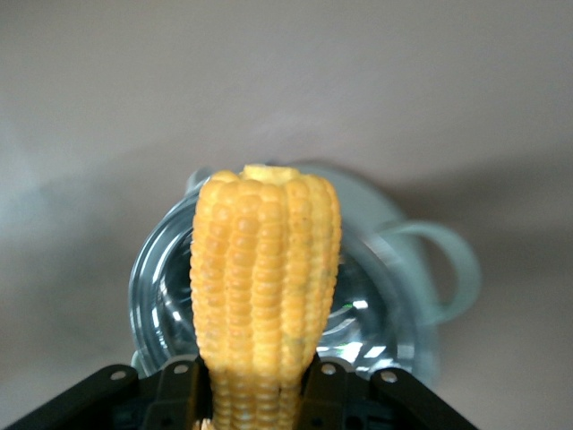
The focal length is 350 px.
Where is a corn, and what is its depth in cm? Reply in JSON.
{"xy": [265, 245], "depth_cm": 10.4}
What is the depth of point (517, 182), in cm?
29.9
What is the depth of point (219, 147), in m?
0.37
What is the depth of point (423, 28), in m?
0.29
